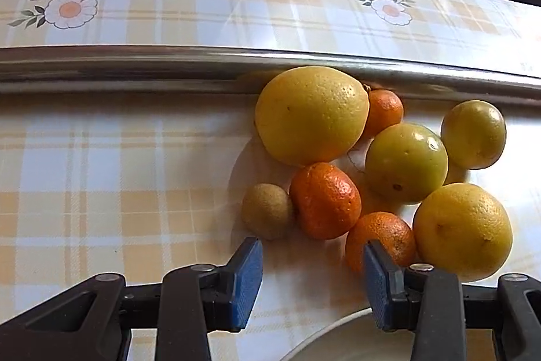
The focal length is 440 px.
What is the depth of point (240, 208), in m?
0.23
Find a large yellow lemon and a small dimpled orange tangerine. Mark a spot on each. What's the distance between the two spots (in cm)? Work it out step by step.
Large yellow lemon: at (310, 113), depth: about 21.5 cm
Small dimpled orange tangerine: at (326, 197), depth: about 20.7 cm
Gap in the image plane: about 4.1 cm
Depth gap = 21.5 - 20.7 = 0.8 cm
Total distance = sqrt(gap in the image plane^2 + depth gap^2) = sqrt(4.1^2 + 0.8^2) = 4.2 cm
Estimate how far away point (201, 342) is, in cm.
7.1
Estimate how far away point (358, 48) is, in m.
0.33
